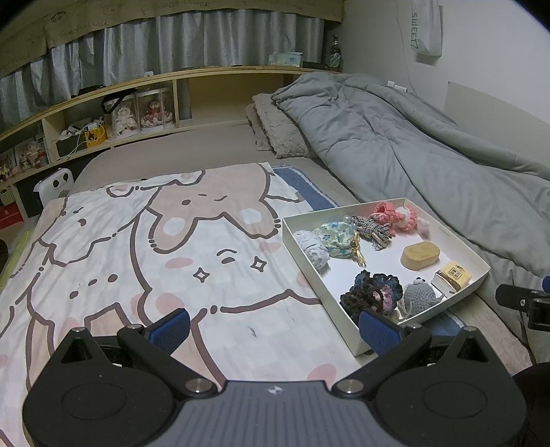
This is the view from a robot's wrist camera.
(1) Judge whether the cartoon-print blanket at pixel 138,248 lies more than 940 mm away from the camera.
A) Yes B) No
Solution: B
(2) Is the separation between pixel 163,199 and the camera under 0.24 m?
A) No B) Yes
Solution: A
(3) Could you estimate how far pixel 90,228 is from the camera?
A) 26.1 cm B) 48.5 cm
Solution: B
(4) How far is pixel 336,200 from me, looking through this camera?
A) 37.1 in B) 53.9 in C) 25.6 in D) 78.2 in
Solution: C
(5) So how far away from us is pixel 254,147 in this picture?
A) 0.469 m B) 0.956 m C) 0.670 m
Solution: B
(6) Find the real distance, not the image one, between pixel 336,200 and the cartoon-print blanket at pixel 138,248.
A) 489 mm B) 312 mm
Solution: A
